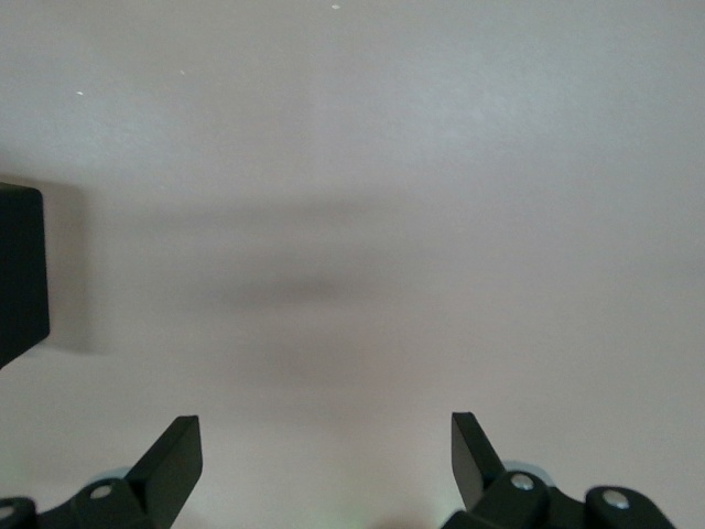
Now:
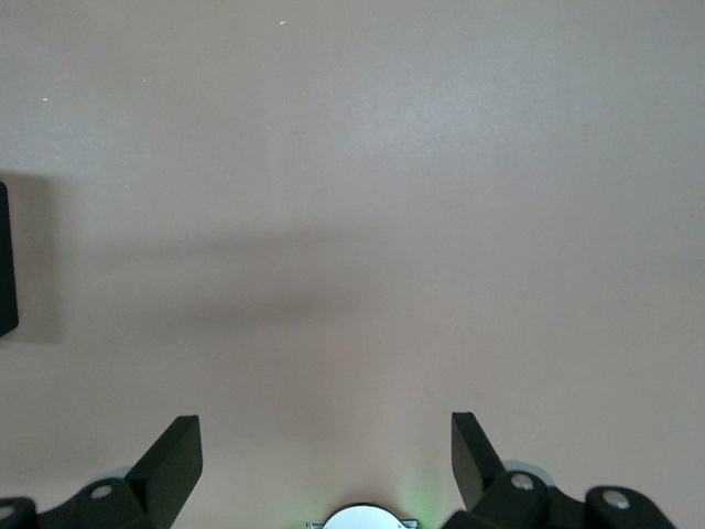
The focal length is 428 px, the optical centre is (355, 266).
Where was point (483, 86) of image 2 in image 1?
[567, 82]
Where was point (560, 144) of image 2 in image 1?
[656, 153]
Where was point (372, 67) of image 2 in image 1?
[437, 59]
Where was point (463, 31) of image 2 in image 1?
[548, 16]
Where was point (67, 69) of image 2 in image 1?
[103, 61]
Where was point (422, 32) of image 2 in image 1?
[498, 18]
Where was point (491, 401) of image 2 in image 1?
[551, 438]
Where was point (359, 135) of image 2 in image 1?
[418, 137]
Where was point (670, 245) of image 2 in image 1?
out of view
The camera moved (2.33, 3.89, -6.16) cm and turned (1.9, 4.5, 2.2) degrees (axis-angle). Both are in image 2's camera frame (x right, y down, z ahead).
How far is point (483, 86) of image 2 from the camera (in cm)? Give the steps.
Same point in image 1: (567, 82)
Lens distortion: small
Corrected for the turn = (567, 82) rotated by (-1.9, -4.5, -2.2) degrees = (518, 97)
Shift in x = 518 − 483 = 35 px
Pixels from centre = 518 − 355 = 163 px
Depth = (focal length × move right − pixels from centre × move ahead) ÷ shift = (428 × 2.33 − 163 × (-6.16)) ÷ 35 = (997.24 − (-1004.08)) ÷ 35 = 2001.32 ÷ 35 = 57.2 cm
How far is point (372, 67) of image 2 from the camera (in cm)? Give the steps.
Same point in image 1: (437, 59)
Lens distortion: small
Corrected for the turn = (437, 59) rotated by (-1.9, -4.5, -2.2) degrees = (394, 76)
Shift in x = 394 − 372 = 22 px
Pixels from centre = 394 − 355 = 39 px
Depth = (focal length × move right − pixels from centre × move ahead) ÷ shift = (428 × 2.33 − 39 × (-6.16)) ÷ 22 = (997.24 − (-240.24)) ÷ 22 = 1237.48 ÷ 22 = 56.2 cm
